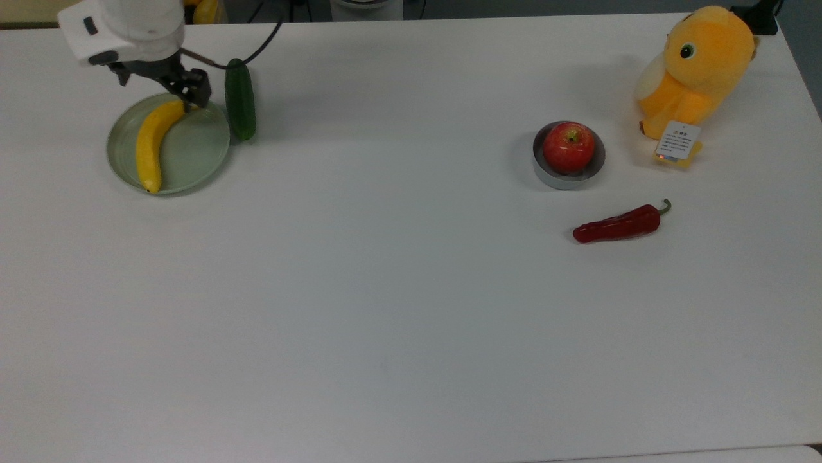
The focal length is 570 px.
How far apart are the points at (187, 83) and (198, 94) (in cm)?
4.1
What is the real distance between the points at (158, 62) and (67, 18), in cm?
10.2
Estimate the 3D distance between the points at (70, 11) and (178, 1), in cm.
11.9
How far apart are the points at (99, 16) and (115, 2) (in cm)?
7.2
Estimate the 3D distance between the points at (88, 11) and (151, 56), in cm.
7.5
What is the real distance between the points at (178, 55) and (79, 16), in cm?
11.6
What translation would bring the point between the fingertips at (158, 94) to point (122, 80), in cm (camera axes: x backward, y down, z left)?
3.2, -1.2, 3.5
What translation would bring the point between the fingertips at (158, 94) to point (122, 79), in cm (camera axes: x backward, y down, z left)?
3.3, -1.3, 3.5
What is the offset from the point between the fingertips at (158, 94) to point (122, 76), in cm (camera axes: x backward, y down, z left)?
3.8, -1.5, 3.2
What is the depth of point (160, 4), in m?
0.58
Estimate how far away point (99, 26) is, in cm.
62.6
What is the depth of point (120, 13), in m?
0.59
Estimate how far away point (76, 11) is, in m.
0.63
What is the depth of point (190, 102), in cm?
80.1
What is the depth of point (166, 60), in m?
0.69
